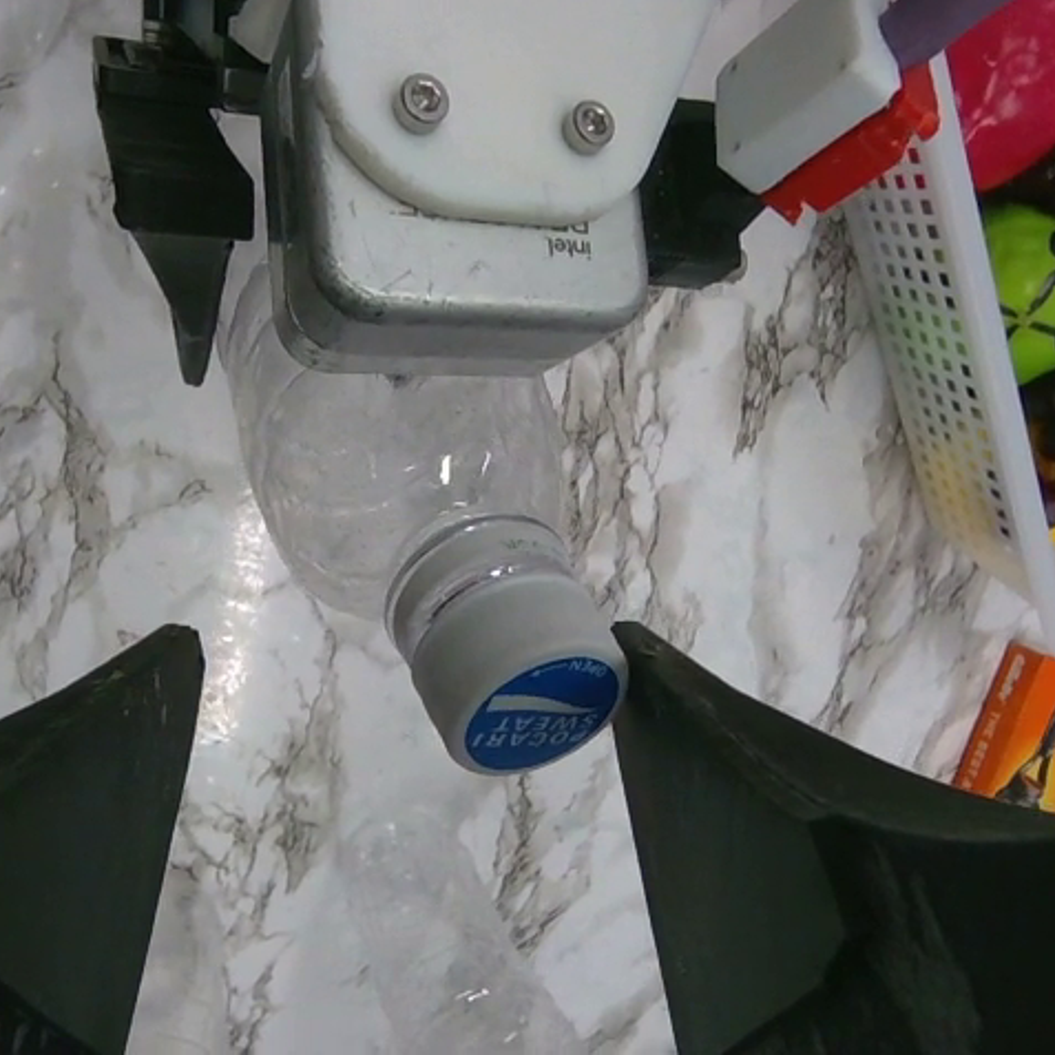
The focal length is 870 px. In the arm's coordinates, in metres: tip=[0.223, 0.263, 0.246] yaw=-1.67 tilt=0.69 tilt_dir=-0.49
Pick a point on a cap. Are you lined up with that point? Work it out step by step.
Cap: pixel (520, 662)
Where the gripper would land if lowered vertically: (399, 643)
Offset right in the picture ≈ 0.008 m
Offset up in the picture ≈ 0.010 m (as if seen from straight overhead; perspective puts the point's pixel below the landing spot)
Picture right, in the arm's axes = (cos(yaw), sin(yaw)) = (cos(-1.67), sin(-1.67)) = (-0.099, -0.995)
Picture up, in the arm's axes = (-sin(yaw), cos(yaw)) = (0.995, -0.099)
Move = offset right · picture right + offset up · picture up = 0.008 · (-0.099, -0.995) + 0.010 · (0.995, -0.099) = (0.009, -0.009) m
Target = tip + move = (0.223, 0.263) + (0.009, -0.009) = (0.232, 0.254) m
Length of the move = √(0.009² + (-0.009)²) = 0.013 m
Lined up (within 0.02 m)? 0.013 < 0.02, so yes
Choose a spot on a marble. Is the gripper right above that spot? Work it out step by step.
Marble: pixel (54, 503)
Where the gripper would land if lowered vertically: (399, 643)
Offset right in the picture ≈ -0.081 m
Offset up in the picture ≈ -0.017 m (as if seen from straight overhead; perspective puts the point's pixel above the landing spot)
Picture right, in the arm's axes = (cos(yaw), sin(yaw)) = (cos(-1.67), sin(-1.67)) = (-0.099, -0.995)
Picture up, in the arm's axes = (-sin(yaw), cos(yaw)) = (0.995, -0.099)
Move = offset right · picture right + offset up · picture up = -0.081 · (-0.099, -0.995) + (-0.017) · (0.995, -0.099) = (-0.009, 0.082) m
Target = tip + move = (0.223, 0.263) + (-0.009, 0.082) = (0.214, 0.345) m
Length of the move = √((-0.009)² + 0.082²) = 0.082 m
Lined up (within 0.02 m)? 0.082 ≥ 0.02, so no
